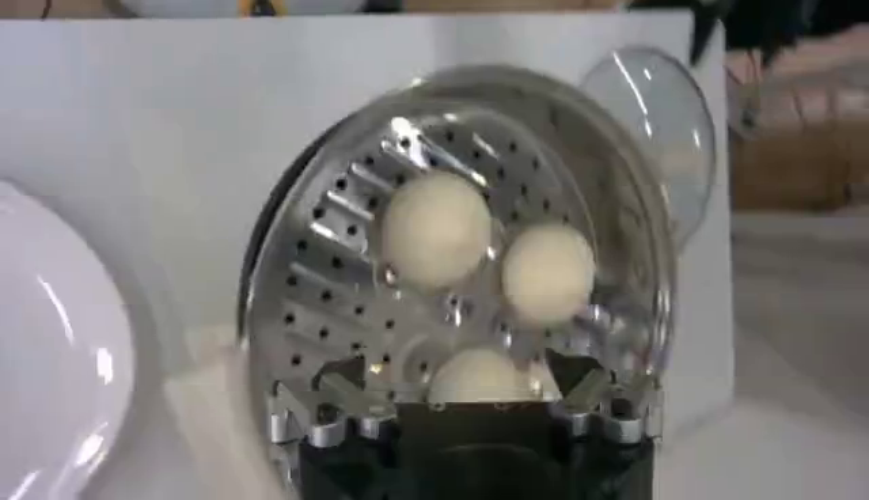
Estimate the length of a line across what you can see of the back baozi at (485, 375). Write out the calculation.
Actual span ~ 6.9 cm
Opposite edges: (436, 375), (527, 375)
Span in pixels = 527 - 436 = 91 px
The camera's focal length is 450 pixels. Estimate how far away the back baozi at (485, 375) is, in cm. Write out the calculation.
Depth = focal length * actual span / span in pixels = 450 * 6.9 / 91 = 34.1 cm
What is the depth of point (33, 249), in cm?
32.6
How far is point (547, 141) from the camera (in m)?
0.343
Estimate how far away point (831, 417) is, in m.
0.671
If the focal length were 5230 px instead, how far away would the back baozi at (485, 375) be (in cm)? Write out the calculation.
Depth = focal length * actual span / span in pixels = 5230 * 6.9 / 91 = 396.6 cm
